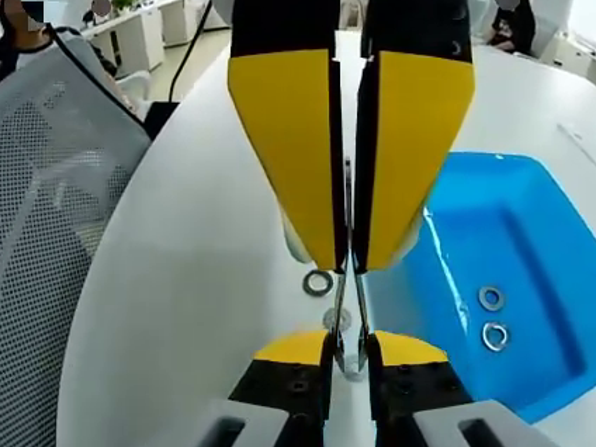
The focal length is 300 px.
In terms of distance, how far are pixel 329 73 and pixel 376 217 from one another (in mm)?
30

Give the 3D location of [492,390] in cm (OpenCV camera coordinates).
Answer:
(9.9, 9.5, 11.7)

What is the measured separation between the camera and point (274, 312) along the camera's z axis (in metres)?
0.168

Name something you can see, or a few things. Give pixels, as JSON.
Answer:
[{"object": "tweezers", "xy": [363, 311]}]

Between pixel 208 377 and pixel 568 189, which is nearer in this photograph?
pixel 208 377

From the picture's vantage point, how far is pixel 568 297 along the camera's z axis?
0.434ft

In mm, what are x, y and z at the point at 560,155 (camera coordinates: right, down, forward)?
(326, -81, 259)

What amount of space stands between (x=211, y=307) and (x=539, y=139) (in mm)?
411

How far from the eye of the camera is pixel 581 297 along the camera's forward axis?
0.396ft

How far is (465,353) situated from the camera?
3.91 inches

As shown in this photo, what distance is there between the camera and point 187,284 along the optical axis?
182mm

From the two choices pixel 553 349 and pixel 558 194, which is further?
pixel 558 194

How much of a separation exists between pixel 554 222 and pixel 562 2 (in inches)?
184.43

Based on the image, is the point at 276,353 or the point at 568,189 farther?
the point at 568,189

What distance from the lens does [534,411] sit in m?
0.088

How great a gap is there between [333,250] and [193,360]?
130 millimetres

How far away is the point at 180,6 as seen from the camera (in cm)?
288.7

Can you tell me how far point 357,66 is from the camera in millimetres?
428
